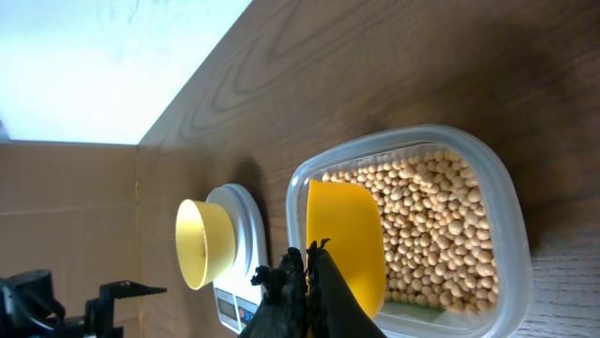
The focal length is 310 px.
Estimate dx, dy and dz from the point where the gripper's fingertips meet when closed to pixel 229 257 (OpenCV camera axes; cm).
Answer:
(-8.8, 8.3, 30.2)

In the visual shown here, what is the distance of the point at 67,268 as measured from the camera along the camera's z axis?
95.7cm

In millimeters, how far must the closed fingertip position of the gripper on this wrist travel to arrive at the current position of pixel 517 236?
102

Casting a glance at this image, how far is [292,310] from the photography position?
6.5 cm

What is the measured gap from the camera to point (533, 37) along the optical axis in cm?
18.2

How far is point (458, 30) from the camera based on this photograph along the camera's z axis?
21.6 centimetres

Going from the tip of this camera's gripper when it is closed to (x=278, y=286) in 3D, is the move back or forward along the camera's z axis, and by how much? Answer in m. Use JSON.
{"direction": "back", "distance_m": 0.020}

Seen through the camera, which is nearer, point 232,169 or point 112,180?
point 232,169

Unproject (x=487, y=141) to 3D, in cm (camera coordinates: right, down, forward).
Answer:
(12.7, -1.7, 20.1)

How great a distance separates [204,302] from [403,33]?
0.57 m

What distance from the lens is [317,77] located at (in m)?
0.34

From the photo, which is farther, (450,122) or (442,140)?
(450,122)

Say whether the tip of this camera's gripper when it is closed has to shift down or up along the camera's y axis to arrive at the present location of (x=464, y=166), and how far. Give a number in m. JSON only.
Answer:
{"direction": "up", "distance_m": 0.035}

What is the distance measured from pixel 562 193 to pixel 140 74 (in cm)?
68.9

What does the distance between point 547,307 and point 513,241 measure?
8.6 centimetres

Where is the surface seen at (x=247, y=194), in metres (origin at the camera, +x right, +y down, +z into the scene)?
(-0.070, 0.038, 0.426)

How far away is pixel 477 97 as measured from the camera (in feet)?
0.68

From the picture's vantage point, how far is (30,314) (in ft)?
1.35

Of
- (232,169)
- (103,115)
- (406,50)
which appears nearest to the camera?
(406,50)

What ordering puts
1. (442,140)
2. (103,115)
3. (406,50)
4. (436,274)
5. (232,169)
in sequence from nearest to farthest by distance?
(442,140) < (436,274) < (406,50) < (232,169) < (103,115)

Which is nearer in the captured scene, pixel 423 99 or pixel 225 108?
pixel 423 99

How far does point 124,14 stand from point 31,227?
0.84 metres

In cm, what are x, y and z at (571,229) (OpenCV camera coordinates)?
(15.3, 3.5, 16.8)

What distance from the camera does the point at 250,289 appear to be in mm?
404

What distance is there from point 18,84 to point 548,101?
0.84 meters

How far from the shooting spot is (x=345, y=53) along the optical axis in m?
0.30

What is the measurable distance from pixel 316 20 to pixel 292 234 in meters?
0.24
